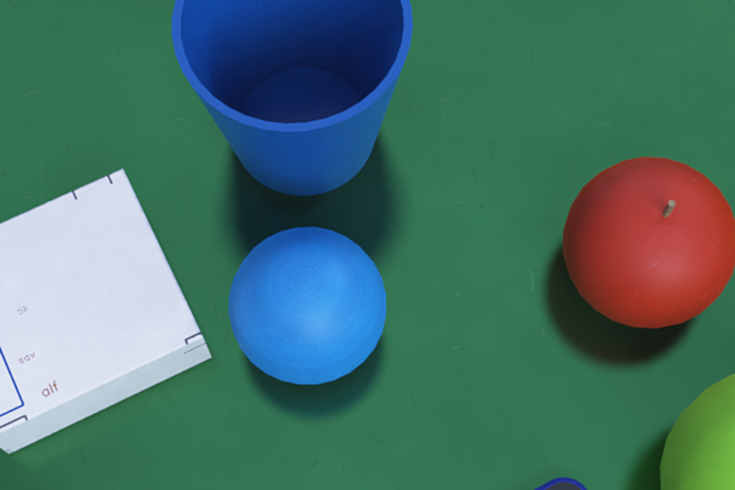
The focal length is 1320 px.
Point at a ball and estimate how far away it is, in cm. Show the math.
Location: (307, 305)
Endpoints: (229, 305), (385, 305)
Span in the image = 385 - 229 = 156 px
Physical span: about 5.5 cm
Distance from the camera = focal length * physical span / span in the image = 1320 * 5.5 / 156 = 46.5 cm
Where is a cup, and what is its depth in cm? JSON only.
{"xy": [295, 81], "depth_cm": 53.5}
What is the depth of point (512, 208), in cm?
52.0
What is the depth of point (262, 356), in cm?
46.0
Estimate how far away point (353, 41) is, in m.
0.509
